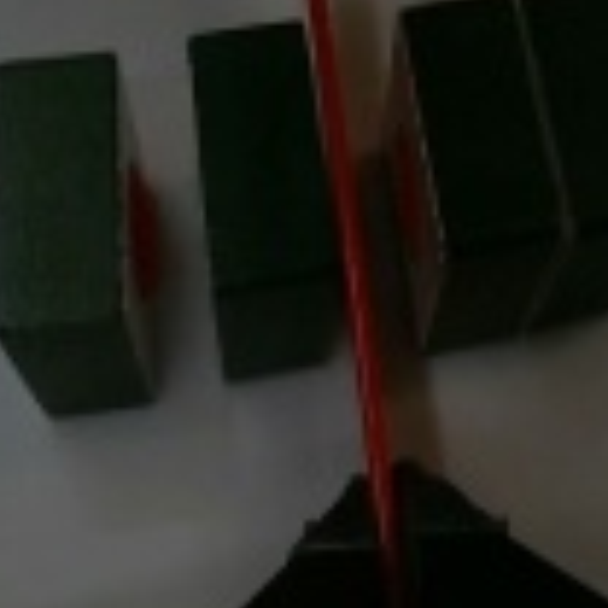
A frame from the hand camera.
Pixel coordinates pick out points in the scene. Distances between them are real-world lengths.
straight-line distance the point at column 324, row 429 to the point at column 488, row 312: 33mm
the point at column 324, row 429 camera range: 159mm
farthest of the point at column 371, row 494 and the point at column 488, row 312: The point at column 488, row 312
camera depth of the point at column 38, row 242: 138mm
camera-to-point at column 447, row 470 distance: 156mm
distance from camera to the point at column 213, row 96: 141mm
